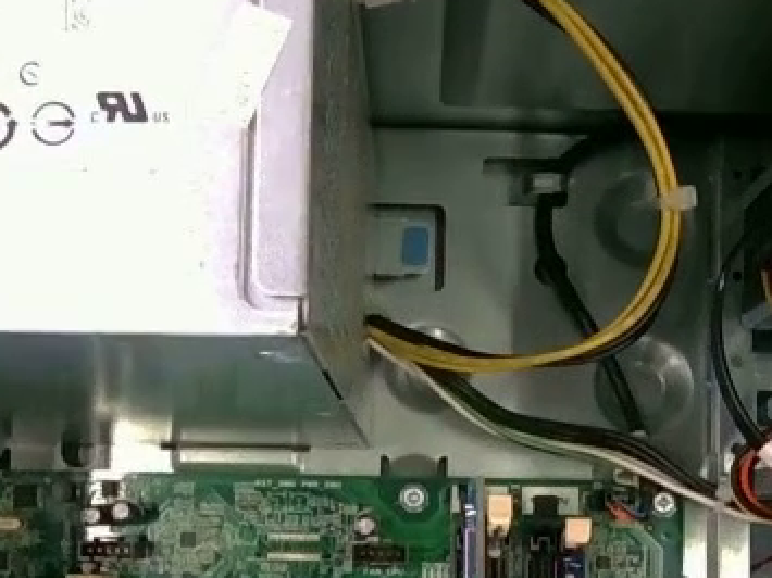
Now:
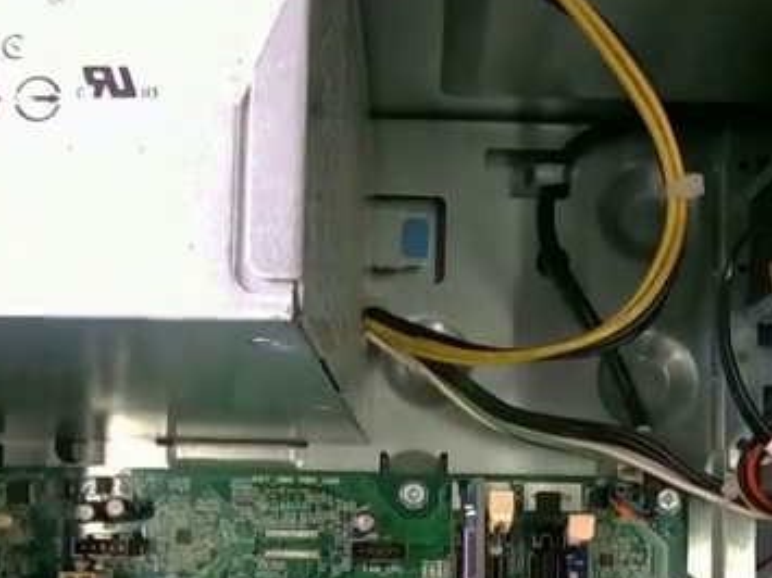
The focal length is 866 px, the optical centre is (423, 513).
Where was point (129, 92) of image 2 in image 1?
[141, 116]
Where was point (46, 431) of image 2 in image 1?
[53, 436]
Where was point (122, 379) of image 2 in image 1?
[127, 385]
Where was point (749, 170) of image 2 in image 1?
[743, 179]
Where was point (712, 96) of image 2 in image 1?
[709, 107]
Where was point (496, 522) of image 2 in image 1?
[495, 525]
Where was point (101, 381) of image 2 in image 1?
[106, 387]
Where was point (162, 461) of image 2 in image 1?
[166, 465]
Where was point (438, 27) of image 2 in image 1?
[437, 41]
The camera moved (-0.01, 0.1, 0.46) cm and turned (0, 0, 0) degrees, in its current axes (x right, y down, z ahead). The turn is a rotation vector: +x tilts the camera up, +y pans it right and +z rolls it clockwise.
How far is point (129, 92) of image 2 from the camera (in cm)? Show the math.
Match in image 1: (141, 116)
Lens distortion: small
Corrected for the turn = (141, 116) rotated by (0, 0, 0) degrees = (141, 116)
Shift in y = 116 - 92 = 24 px
Pixels from centre = 116 - 513 = -397 px
Depth = (focal length × move down - pixels from centre × move ahead) / shift = (866 × 0.1 - (-397) × 0.46) / 24 = (86.6 - (-182.62)) / 24 = 269.22 / 24 = 11.2 cm
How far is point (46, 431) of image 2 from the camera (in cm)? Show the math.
Match in image 1: (53, 436)
Lens distortion: small
Corrected for the turn = (53, 436) rotated by (0, 0, 0) degrees = (53, 436)
Shift in x = 53 - 46 = 7 px, too small to triangulate
Depth ≈ 23.8 cm
